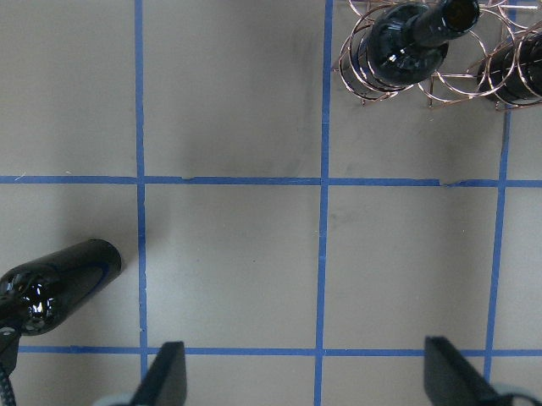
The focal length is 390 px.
> How far back from the lens is point <37, 33> in centimeters? Reply in plain English.
Relative to the camera, point <37, 33> sits at a depth of 50.0 cm.
> Report the point-to-point distance between point <278, 211> and point <101, 30>. [centimeters] Reply in plain English.
distance from point <278, 211> to point <101, 30> is roughly 32.7 cm
> How far is point <198, 23> from me, looking through this camera in centimeters? Reply in plain English.
From where the picture was taken, point <198, 23> is about 50.0 cm away.
> If you stretched a string from point <198, 23> straight to point <112, 297>, how long would it be in centimeters? Reply in plain English.
The distance from point <198, 23> to point <112, 297> is 38.5 cm.
> Point <228, 287> from point <37, 33>, distance in centimeters? Reply in plain English.
The 3D distance between point <228, 287> and point <37, 33> comes to 41.4 cm.
> What's the distance from my viewpoint to point <101, 30> in centimeters? Reply in plain English.
From where the picture was taken, point <101, 30> is about 50.0 cm away.
> Could you estimate how far point <370, 267> is from the camera in centimeters? Reply in plain English.
Seen from the camera, point <370, 267> lies at a depth of 53.6 cm.
> distance from camera to point <112, 297> in centimeters? Reply in plain English.
Seen from the camera, point <112, 297> lies at a depth of 53.9 cm.
